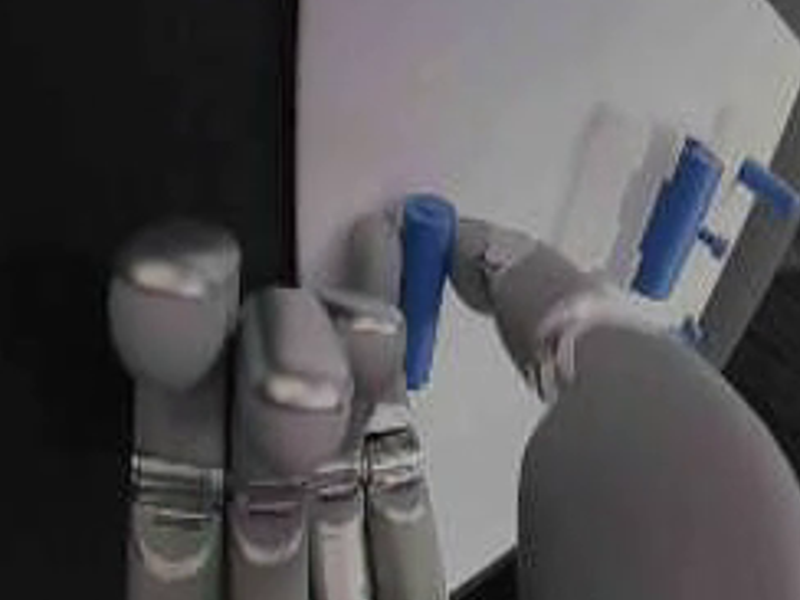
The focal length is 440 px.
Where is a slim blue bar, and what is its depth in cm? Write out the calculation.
Pixel: (686, 198)
Endpoints: (645, 292), (705, 150)
Span in pixels = √((705 - 645)² + (292 - 150)²) = 154 px
True span ≈ 5.9 cm
Distance = focal length × true span / span in pixels = 440 × 5.9 / 154 = 16.9 cm
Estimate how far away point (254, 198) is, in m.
0.102
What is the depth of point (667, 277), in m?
0.190
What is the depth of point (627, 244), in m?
0.212
